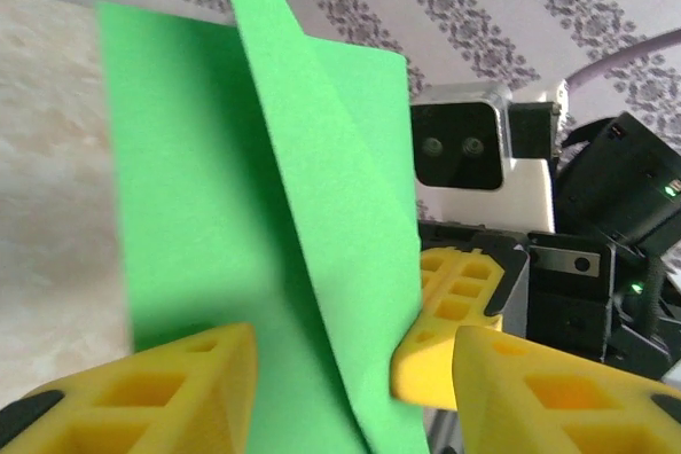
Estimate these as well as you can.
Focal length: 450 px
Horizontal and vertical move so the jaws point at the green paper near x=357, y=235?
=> Right: 0.000 m, up: 0.010 m.
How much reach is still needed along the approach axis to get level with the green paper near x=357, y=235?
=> 0.028 m.
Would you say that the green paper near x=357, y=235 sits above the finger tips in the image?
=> Yes.
